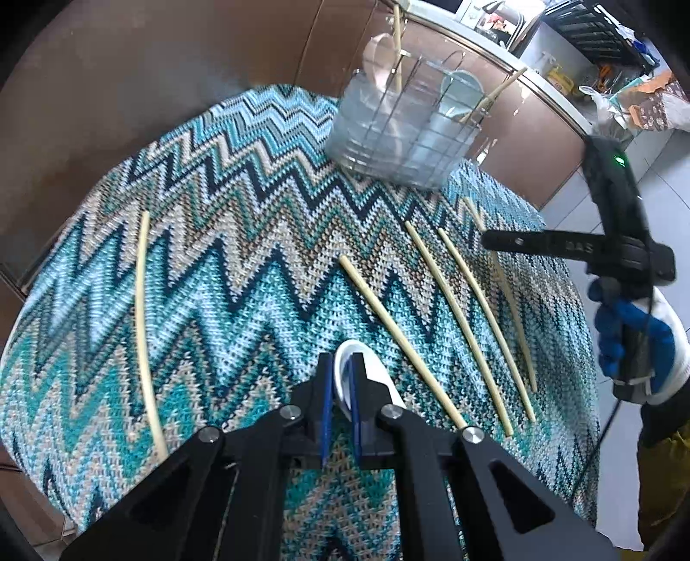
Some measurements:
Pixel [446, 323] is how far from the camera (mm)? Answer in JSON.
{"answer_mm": 178}

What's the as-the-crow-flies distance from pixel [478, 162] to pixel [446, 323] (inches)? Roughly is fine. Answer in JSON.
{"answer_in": 40}

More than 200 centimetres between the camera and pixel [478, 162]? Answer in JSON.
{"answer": false}

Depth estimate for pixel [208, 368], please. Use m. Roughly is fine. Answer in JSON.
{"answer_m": 0.11}

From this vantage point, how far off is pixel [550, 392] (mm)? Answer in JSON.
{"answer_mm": 175}

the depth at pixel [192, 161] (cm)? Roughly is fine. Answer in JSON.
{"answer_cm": 19}

